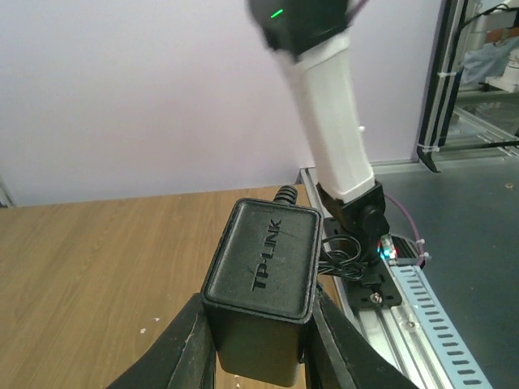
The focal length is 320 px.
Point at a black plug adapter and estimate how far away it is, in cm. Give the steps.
Location: (258, 289)
Opposite edges: (210, 268), (315, 293)
Size in the image = sqrt((315 - 210)^2 + (293 - 268)^2) = 108 px
Actual size ≈ 2.6 cm
Depth = focal length * actual size / size in the image = 320 * 2.6 / 108 = 7.7 cm
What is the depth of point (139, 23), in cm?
58.2
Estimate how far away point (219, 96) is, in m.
0.66
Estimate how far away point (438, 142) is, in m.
0.73
